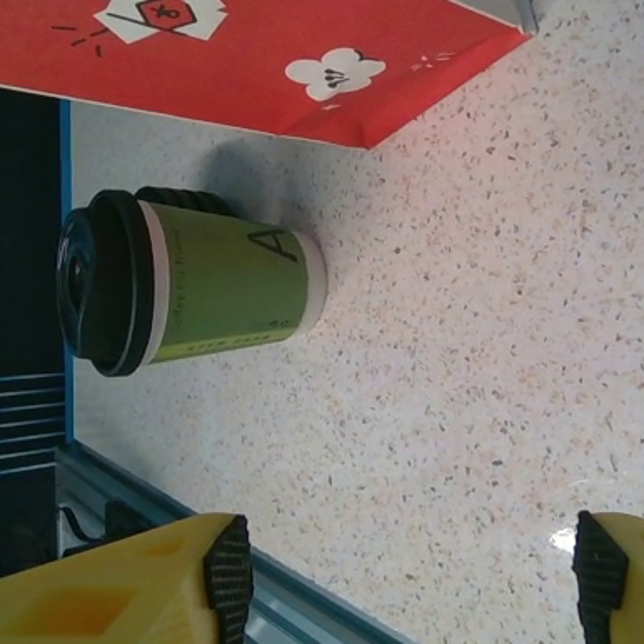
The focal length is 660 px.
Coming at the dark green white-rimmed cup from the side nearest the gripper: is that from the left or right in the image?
right
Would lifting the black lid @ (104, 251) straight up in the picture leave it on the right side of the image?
no
